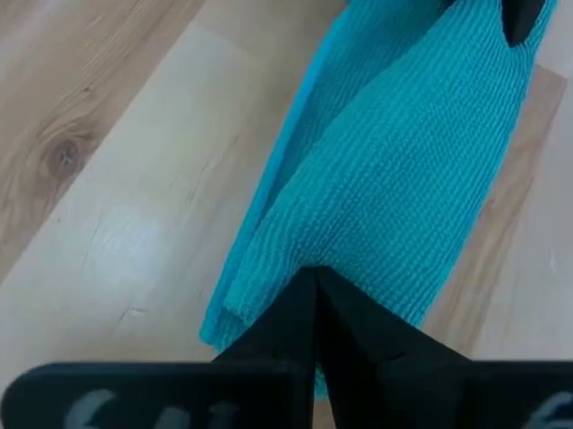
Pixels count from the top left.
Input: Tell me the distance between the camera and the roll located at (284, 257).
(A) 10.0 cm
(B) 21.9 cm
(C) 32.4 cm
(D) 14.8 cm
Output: A
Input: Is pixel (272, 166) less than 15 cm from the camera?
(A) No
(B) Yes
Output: B
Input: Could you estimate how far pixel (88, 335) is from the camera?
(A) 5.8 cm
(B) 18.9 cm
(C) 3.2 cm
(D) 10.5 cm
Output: D
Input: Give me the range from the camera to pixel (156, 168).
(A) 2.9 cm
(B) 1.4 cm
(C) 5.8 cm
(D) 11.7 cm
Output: D
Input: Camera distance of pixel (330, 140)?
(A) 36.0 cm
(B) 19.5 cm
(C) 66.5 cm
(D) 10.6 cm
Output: D
